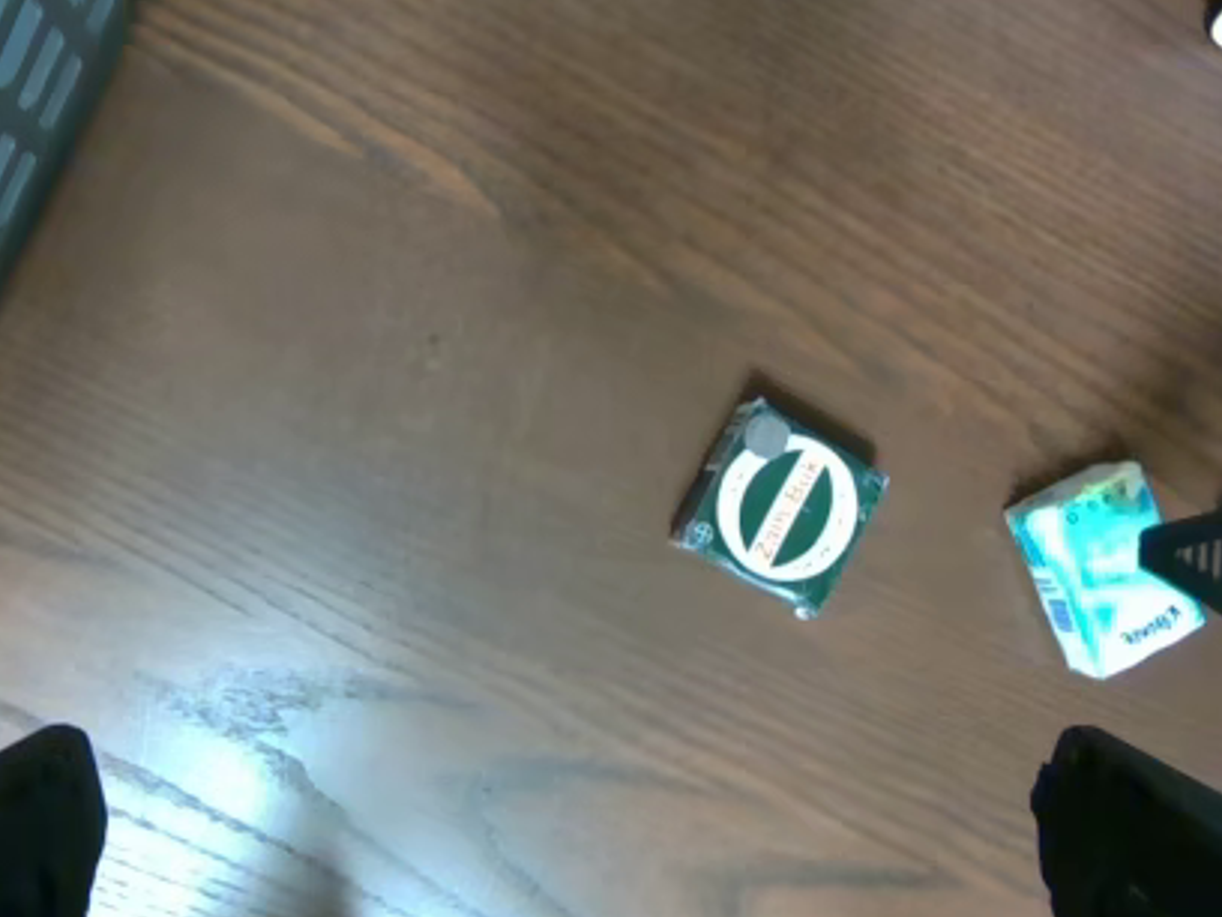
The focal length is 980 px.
**Question:** Which side of the frame, right or left, would you cut away to lose the green packet located at <783, 498> while keeping the teal packet located at <1124, 615>?
**Answer:** left

**Question:** Should a centred tool travel away from or towards the left side of the frame to grab the teal packet located at <1124, 615>?
**Answer:** away from

